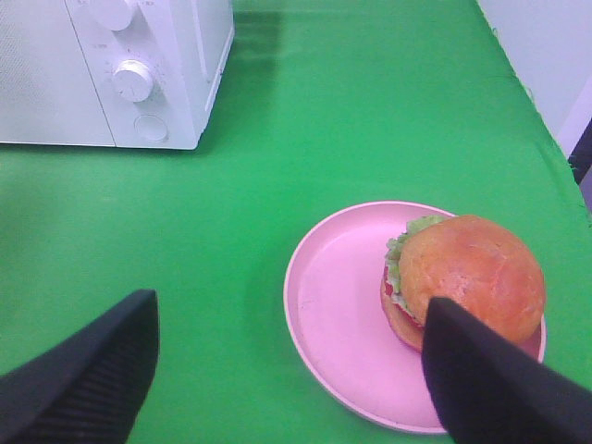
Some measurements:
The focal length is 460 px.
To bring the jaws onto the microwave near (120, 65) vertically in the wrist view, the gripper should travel 3.8 centimeters up.
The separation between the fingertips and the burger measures 22.4 centimeters.
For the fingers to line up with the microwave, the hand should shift 16.2 centimeters to the left.
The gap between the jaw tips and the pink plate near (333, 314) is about 27.7 centimeters.
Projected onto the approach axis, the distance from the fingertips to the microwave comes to 37.1 centimeters.
